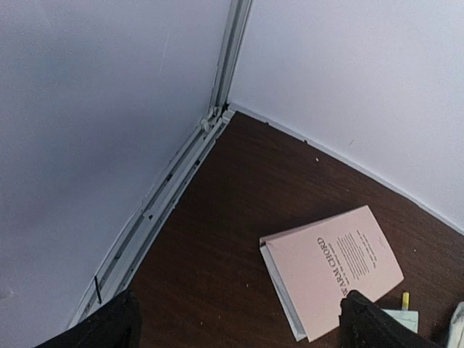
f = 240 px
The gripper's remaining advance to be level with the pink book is 19 cm.
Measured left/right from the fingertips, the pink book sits 12 cm to the right.
